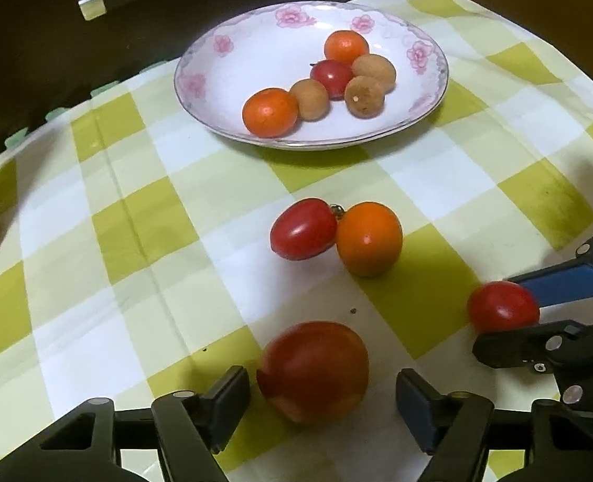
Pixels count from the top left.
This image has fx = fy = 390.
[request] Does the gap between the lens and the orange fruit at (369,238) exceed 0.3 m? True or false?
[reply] False
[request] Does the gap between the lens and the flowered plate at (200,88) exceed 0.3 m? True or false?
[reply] False
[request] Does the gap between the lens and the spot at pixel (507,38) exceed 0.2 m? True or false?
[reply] True
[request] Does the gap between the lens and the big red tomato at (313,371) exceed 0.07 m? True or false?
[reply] True
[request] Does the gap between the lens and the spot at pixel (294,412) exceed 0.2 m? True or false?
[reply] False
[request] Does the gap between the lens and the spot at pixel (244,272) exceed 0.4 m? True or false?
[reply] False
